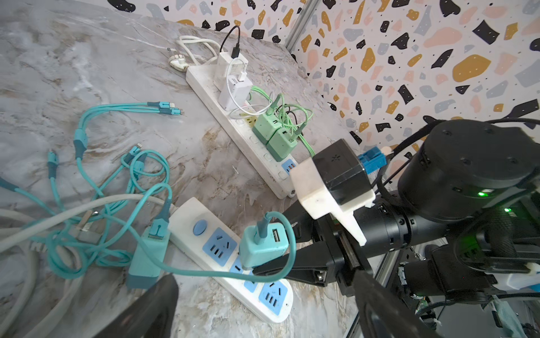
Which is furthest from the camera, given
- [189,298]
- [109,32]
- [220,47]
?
[220,47]

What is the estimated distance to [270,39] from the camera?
0.706 meters

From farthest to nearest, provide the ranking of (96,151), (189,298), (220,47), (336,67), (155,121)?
1. (336,67)
2. (220,47)
3. (155,121)
4. (96,151)
5. (189,298)

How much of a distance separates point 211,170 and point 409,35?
0.670m

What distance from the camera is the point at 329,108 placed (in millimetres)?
670

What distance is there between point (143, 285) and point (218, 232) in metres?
0.089

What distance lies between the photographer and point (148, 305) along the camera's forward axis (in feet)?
0.240

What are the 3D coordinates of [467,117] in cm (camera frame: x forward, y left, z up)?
(52.3, -55.8, 15.1)

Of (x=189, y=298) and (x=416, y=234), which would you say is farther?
(x=189, y=298)

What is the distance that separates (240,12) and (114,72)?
41.7 cm

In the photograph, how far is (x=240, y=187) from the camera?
32.9 cm

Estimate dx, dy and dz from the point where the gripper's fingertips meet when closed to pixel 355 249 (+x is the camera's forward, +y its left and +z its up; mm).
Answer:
(72, -79, -11)

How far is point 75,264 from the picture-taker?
0.174 m

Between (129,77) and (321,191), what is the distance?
0.376 m

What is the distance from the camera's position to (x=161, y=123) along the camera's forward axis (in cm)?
31.2

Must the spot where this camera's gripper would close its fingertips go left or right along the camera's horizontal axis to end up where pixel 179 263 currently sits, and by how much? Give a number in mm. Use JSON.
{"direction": "left", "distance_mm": 107}

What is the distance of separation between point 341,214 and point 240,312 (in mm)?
191

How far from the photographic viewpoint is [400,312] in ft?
0.215

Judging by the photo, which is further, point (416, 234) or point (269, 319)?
point (269, 319)

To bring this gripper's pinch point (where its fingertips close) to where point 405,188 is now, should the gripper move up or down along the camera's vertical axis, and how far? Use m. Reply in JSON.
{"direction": "up", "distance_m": 0.039}

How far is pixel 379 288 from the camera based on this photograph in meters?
0.078

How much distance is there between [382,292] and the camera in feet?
0.250

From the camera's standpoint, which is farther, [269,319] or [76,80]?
[76,80]

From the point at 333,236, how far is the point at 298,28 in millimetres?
790

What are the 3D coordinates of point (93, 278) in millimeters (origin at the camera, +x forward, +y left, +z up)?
(191, 175, -98)

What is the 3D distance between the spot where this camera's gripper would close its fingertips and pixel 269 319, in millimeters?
176

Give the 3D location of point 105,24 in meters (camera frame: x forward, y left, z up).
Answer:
(0.353, 0.300, 0.265)
